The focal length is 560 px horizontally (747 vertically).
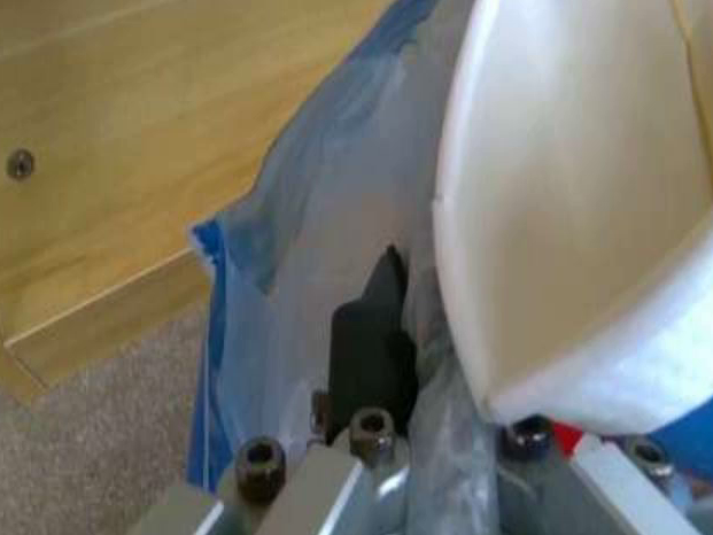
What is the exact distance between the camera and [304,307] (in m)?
0.15

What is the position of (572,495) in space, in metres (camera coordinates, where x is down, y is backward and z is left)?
(0.027, -0.086, -0.034)

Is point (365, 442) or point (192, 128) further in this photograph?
point (192, 128)

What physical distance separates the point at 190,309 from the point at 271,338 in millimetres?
253

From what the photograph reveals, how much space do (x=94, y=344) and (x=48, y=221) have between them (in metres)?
0.07

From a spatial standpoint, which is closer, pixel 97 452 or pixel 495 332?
pixel 495 332

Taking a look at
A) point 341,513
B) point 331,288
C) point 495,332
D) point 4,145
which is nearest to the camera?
point 341,513

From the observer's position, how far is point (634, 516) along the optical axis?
0.08 m

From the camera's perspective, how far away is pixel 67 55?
34.1 centimetres

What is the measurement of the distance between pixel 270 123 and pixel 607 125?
0.883 ft

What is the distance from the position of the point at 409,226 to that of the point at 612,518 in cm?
7.0

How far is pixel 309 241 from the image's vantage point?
0.515 ft

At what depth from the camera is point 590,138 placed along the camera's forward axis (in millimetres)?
121

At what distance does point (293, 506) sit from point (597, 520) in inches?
1.75

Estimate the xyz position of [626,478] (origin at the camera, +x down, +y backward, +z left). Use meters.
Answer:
(0.024, -0.084, -0.041)

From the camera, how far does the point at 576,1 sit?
0.12 metres

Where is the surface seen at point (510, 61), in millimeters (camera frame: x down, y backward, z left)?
(-32, -118, -32)

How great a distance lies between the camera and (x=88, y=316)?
31.4 cm

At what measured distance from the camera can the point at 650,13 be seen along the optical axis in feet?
0.40

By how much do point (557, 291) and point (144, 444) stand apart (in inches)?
12.65

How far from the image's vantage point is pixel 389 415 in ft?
0.36

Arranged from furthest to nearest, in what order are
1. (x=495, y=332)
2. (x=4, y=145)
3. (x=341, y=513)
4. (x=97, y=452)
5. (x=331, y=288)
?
(x=97, y=452), (x=4, y=145), (x=331, y=288), (x=495, y=332), (x=341, y=513)

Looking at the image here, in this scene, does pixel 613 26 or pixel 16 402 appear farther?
pixel 16 402
